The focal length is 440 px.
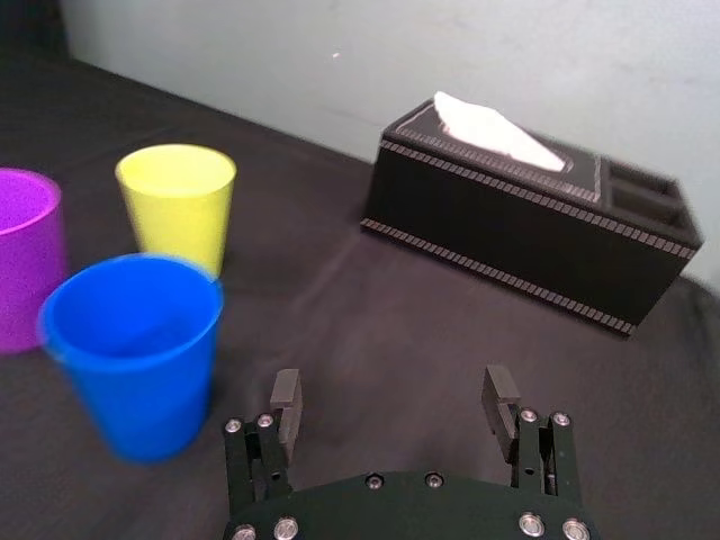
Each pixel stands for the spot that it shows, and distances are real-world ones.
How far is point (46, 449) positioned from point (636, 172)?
0.469 m

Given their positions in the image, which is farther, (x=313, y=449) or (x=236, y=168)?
(x=236, y=168)

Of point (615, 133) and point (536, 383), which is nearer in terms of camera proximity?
point (536, 383)

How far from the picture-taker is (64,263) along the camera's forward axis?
0.789ft

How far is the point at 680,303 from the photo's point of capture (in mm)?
408

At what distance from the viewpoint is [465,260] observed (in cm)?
37.2

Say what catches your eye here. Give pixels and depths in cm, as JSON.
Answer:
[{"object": "yellow-green cup", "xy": [179, 203], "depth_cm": 24.7}, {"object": "blue cup", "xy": [135, 349], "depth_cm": 22.0}]

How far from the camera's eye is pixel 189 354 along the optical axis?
0.165 m

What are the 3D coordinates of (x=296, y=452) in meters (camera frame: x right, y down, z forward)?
(-0.035, 0.090, 0.225)

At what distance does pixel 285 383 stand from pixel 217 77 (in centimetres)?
83.6

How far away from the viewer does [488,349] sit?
313 millimetres

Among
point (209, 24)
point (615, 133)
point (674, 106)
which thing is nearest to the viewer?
point (674, 106)

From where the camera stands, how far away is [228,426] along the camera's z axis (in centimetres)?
15.7

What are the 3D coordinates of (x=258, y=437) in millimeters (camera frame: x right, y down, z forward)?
(-37, 56, 155)

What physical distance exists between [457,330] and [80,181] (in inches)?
13.38

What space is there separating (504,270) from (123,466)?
29.1 centimetres

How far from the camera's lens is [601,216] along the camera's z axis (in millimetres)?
308

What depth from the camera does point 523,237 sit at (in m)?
0.340
